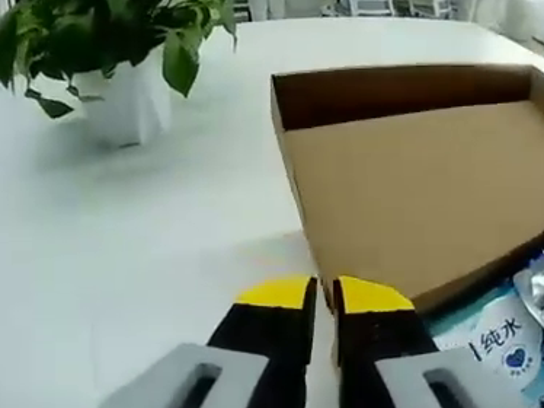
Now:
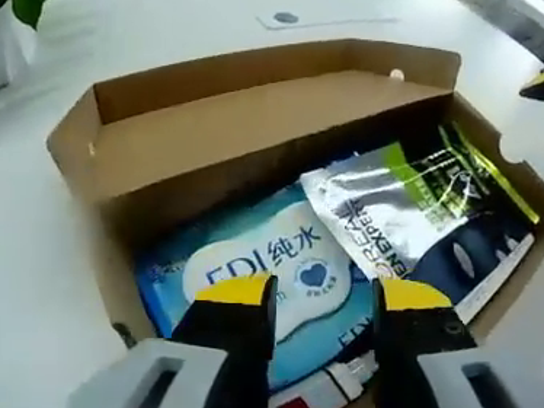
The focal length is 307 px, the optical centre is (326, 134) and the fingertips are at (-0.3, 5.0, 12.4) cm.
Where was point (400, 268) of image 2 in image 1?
out of view
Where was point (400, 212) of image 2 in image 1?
out of view
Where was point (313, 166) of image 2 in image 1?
[518, 267]
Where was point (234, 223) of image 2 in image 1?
[446, 319]
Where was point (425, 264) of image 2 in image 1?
out of view
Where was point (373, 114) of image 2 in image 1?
out of view
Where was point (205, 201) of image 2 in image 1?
[437, 305]
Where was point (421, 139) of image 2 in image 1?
out of view
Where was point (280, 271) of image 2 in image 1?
[490, 358]
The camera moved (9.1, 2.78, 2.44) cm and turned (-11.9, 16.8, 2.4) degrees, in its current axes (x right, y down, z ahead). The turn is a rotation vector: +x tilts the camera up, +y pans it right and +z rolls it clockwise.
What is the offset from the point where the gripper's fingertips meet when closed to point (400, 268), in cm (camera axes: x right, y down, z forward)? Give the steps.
Match in image 1: out of view, so can't triangulate
Depth ≈ 15.8 cm
Right of the camera ≈ 4.2 cm
Down from the camera ≈ 7.5 cm
Offset = (right, down, depth) − fingertips = (4.2, 7.5, 15.8) − (-0.3, 5.0, 12.4) = (4.5, 2.5, 3.4) cm
Is that point where the fingertips would close? no
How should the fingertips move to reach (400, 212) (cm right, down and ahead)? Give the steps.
Match in image 1: out of view, so can't triangulate
Depth ≈ 18.5 cm
Right of the camera ≈ 4.7 cm
Down from the camera ≈ 4.9 cm
Offset = (right, down, depth) − fingertips = (4.7, 4.9, 18.5) − (-0.3, 5.0, 12.4) = (5.0, -0.1, 6.1) cm
Is that point where the fingertips would close? no
